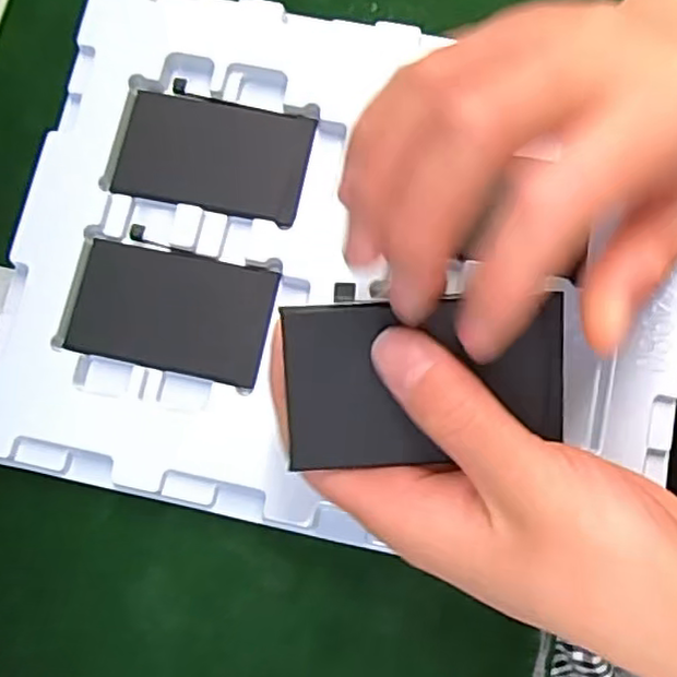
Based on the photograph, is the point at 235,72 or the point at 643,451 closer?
the point at 643,451

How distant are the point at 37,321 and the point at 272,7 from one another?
0.171 m

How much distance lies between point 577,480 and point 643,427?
0.373ft

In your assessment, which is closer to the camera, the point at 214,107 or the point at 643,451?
the point at 643,451

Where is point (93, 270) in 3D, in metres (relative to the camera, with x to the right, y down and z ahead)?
(-0.104, -0.029, 0.301)

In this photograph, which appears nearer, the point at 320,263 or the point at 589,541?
the point at 589,541

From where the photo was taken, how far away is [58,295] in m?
0.297

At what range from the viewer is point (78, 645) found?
28.8 centimetres

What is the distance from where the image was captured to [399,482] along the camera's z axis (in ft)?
0.671

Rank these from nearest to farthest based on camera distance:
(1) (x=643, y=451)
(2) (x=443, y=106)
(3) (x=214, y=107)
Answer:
(2) (x=443, y=106), (1) (x=643, y=451), (3) (x=214, y=107)

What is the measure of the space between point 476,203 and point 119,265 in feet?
0.614

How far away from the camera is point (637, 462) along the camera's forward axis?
28.0cm

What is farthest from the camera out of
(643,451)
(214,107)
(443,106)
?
(214,107)

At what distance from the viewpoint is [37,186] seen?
0.304 metres

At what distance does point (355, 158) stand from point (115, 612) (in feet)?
0.690

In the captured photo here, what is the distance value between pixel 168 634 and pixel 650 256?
228mm

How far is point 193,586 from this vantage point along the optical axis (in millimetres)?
290

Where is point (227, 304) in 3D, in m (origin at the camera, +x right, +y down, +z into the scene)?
(-0.046, -0.014, 0.296)

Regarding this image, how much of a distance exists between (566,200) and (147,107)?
21.6 centimetres

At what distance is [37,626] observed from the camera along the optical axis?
0.291 meters

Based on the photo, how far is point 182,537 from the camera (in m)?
0.293

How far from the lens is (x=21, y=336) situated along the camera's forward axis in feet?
0.966

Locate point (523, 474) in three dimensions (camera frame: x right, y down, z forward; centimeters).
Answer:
(4.7, 3.4, 18.0)
